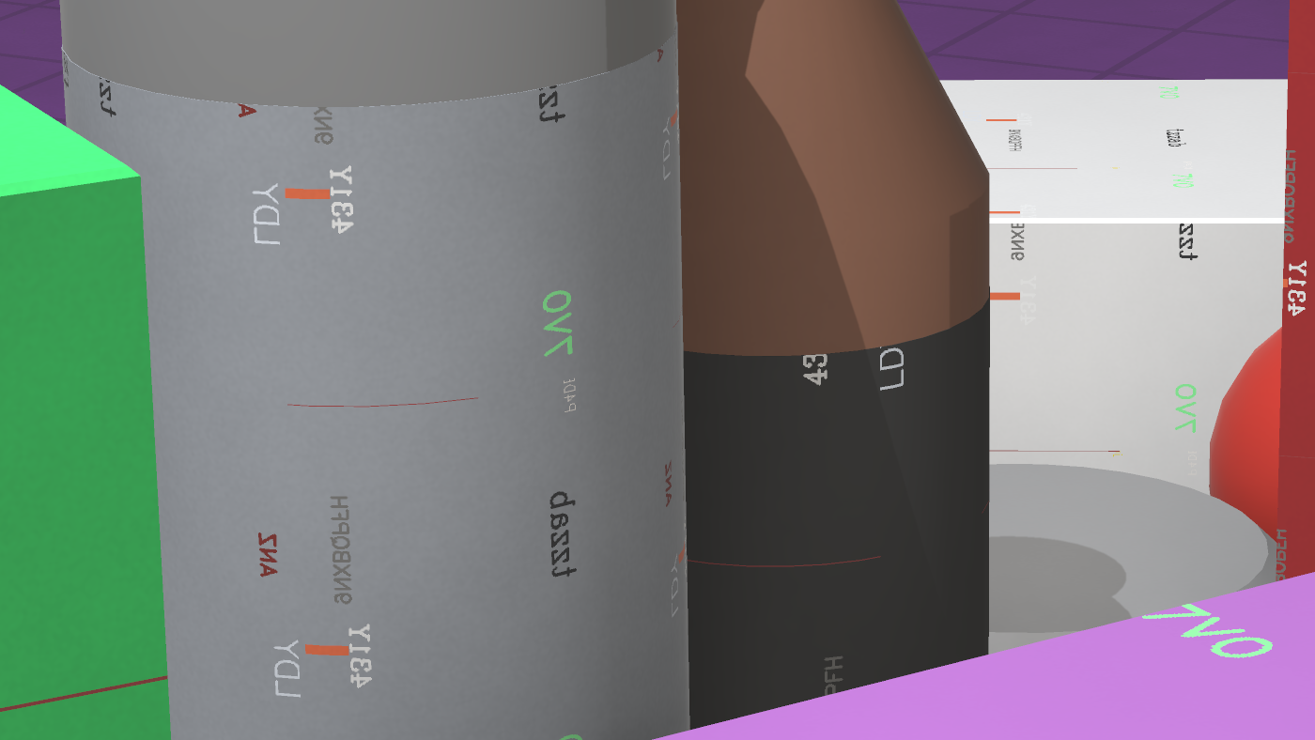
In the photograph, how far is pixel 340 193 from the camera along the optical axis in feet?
1.801

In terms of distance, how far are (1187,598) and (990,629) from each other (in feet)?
0.107

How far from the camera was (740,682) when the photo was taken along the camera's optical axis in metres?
0.639

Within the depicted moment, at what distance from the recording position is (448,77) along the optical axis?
54.7 centimetres

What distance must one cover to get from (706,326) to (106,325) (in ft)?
0.735

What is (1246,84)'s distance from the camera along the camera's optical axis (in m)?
0.908

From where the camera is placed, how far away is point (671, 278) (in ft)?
1.909

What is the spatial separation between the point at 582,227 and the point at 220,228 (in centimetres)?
4.3

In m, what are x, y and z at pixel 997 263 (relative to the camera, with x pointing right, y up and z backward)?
(0.060, 0.019, -0.825)

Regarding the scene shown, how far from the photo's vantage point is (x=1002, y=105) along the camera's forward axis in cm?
89.6

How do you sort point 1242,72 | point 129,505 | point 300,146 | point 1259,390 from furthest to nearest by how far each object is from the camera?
point 1242,72, point 1259,390, point 300,146, point 129,505

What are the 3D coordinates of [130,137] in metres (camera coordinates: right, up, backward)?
(-0.063, 0.028, -0.559)

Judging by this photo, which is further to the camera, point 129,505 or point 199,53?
point 199,53

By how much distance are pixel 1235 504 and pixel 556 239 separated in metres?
0.238

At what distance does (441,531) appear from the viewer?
1.847ft

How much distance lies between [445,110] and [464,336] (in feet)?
0.091

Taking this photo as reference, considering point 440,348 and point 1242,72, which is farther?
point 1242,72

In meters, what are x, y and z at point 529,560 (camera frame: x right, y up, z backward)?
(-0.016, -0.023, -0.568)

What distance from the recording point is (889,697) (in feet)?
1.936

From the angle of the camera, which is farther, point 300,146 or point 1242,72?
point 1242,72

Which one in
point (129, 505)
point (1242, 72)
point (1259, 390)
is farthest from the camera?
point (1242, 72)

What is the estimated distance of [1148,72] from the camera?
1156 millimetres

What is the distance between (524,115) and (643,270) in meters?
0.031
